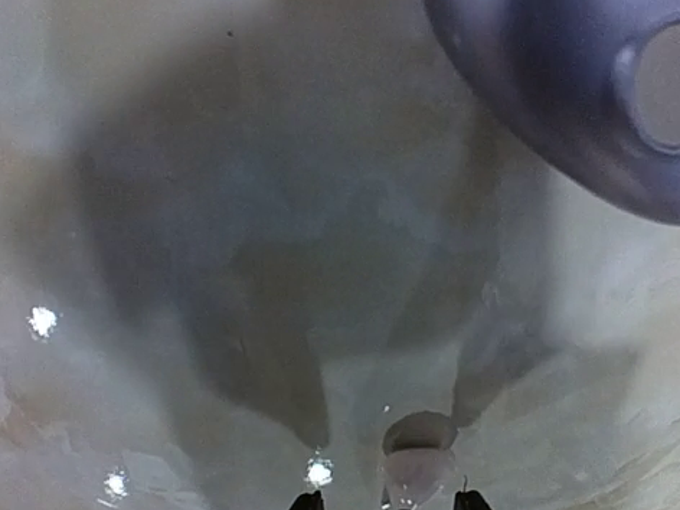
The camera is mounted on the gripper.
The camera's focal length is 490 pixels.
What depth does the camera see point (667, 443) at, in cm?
12.1 centimeters.
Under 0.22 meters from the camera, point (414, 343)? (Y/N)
Y
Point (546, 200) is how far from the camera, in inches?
It's roughly 3.1 inches from the lens.
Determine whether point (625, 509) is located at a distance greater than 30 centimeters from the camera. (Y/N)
N
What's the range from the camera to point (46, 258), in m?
Point (46, 258) sits about 0.080 meters away.
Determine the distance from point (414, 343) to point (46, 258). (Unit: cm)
About 7.1 centimeters, straight-line.
